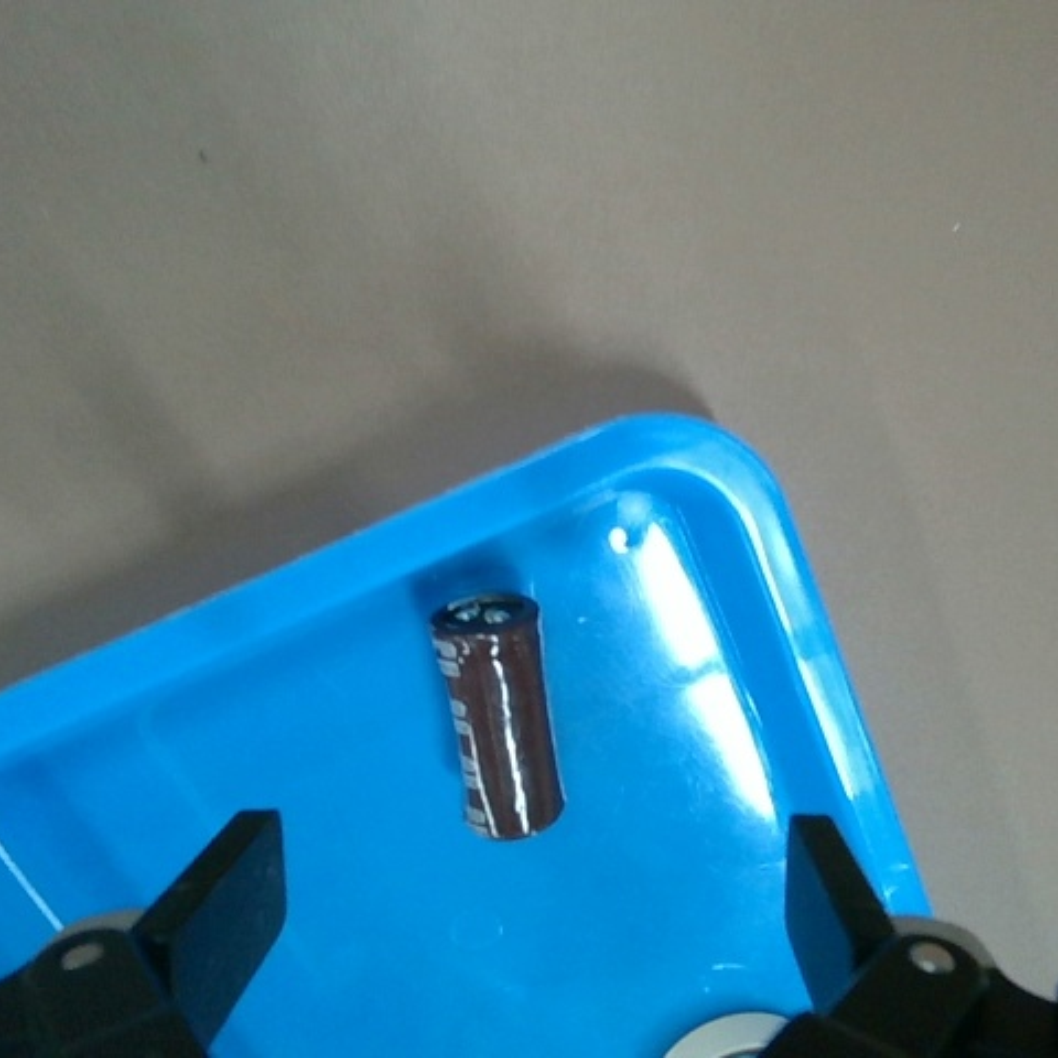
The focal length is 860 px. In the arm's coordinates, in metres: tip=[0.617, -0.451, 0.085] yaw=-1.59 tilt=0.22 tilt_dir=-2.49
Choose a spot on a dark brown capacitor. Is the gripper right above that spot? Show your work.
Dark brown capacitor: pixel (494, 717)
Going straight down, the gripper lands at: (516, 719)
Error right in the picture ~ -0.005 m
Error up in the picture ~ 0.001 m
Picture right, in the arm's axes = (cos(yaw), sin(yaw)) = (cos(-1.59), sin(-1.59)) = (-0.019, -1.000)
Picture up, in the arm's axes = (-sin(yaw), cos(yaw)) = (1.000, -0.019)
Move = error right * picture right + error up * picture up = -0.005 * (-0.019, -1.000) + 0.001 * (1.000, -0.019) = (0.001, 0.005) m
New position = tip + move = (0.617, -0.451) + (0.001, 0.005) = (0.618, -0.446) m
Length of the move = sqrt(0.001**2 + 0.005**2) = 0.005 m
Lined up (within 0.02 m)? 0.005 < 0.02, so yes
